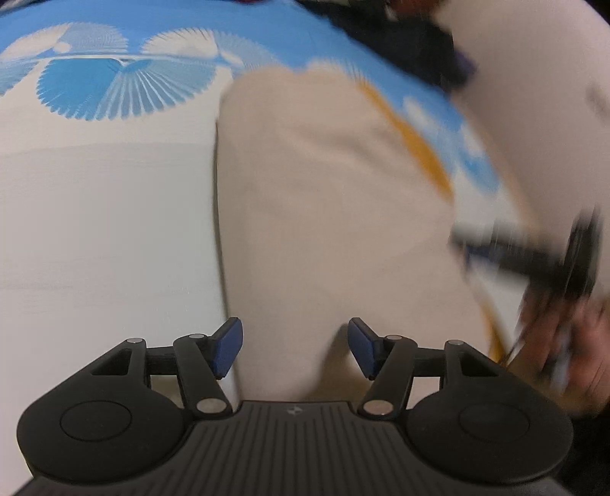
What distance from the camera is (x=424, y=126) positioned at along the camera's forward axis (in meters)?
0.557

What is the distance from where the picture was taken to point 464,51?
108.3cm

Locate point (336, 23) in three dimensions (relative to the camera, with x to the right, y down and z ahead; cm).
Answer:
(12.9, -78.3, 71.8)

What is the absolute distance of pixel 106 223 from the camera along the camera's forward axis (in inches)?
6.45

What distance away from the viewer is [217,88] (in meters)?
0.286

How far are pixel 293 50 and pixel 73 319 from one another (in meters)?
0.551

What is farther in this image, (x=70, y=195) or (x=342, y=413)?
(x=70, y=195)

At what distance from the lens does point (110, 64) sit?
0.236 metres

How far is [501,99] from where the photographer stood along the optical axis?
993 millimetres

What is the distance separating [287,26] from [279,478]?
0.750 meters

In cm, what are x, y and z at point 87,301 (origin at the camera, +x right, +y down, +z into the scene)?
(-13.1, 2.9, 13.8)

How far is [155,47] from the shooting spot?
0.933ft

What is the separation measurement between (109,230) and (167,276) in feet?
0.179

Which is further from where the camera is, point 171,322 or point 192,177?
point 192,177

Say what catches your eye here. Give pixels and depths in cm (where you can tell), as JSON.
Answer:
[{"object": "wall", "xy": [534, 75]}, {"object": "bed sheet", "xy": [115, 84], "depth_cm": 22.6}, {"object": "large beige garment", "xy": [323, 209]}]

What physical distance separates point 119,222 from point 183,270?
0.195 ft

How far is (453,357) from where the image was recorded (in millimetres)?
76

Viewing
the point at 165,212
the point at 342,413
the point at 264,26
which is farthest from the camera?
the point at 264,26
